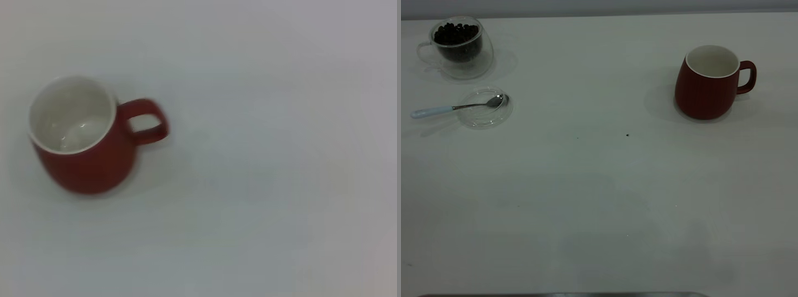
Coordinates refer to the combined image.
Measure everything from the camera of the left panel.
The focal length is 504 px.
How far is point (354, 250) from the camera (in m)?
0.433
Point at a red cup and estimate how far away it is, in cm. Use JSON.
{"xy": [87, 153], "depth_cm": 40.6}
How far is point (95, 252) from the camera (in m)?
0.469
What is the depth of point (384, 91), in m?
0.483
